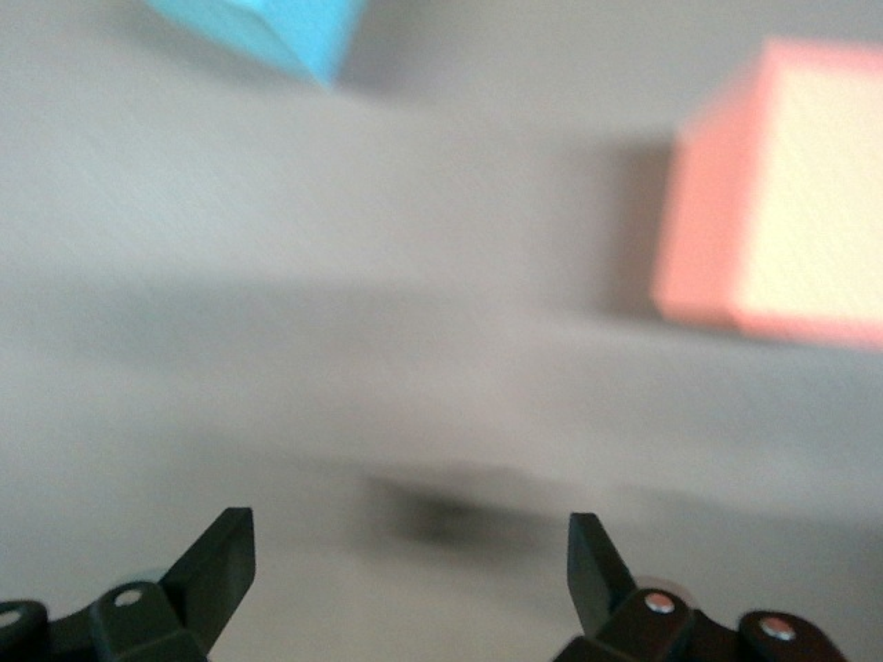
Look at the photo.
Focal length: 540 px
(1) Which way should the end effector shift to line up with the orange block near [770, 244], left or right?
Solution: right
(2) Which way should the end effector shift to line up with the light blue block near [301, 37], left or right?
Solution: left
